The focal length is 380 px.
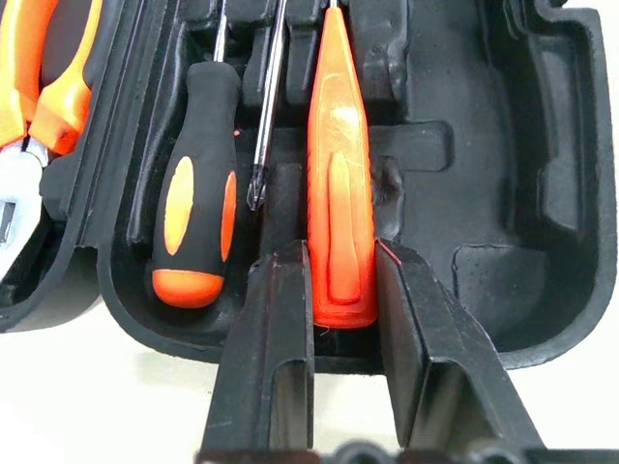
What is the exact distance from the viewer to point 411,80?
133 millimetres

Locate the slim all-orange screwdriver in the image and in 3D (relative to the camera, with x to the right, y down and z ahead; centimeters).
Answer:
(338, 185), at (0.7, -1.2, 9.6)

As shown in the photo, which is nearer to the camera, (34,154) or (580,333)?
(580,333)

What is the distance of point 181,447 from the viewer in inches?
4.38

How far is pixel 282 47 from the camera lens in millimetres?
131

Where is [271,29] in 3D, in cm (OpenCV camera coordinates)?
(-1.4, -7.2, 13.4)

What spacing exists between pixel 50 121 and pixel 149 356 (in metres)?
0.086

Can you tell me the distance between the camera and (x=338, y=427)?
10.4 centimetres

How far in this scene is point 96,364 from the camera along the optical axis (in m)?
0.121

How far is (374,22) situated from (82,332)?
14.1 cm

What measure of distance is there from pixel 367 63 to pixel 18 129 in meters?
0.119

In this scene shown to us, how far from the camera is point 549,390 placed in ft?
0.342

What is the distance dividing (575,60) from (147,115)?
0.133 meters

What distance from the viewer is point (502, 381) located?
0.057m

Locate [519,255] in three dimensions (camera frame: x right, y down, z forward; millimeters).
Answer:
(61, 7, 110)

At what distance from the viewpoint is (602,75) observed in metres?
0.106

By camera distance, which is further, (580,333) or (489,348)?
(580,333)

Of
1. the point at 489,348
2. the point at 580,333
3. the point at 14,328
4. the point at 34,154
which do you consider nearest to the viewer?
the point at 489,348
